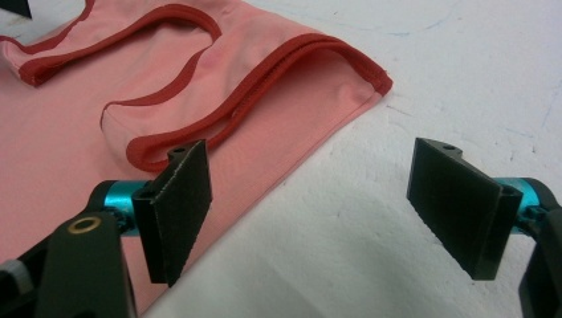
Give the depth of the spot at pixel (290, 142) relative to the camera. about 5.9 inches
Camera distance of the spot at pixel (224, 162)? about 5.8 inches
What's the depth of the spot at pixel (282, 135) in this frame? about 6.0 inches
For this image, determine the depth of the spot at pixel (117, 104). about 6.6 inches
Depth of the spot at pixel (521, 88) from the viewer? about 5.9 inches
Please report the distance between the lens and the spot at pixel (16, 233). about 5.5 inches
How far away from the viewer does the spot at pixel (222, 199) sit? about 5.4 inches
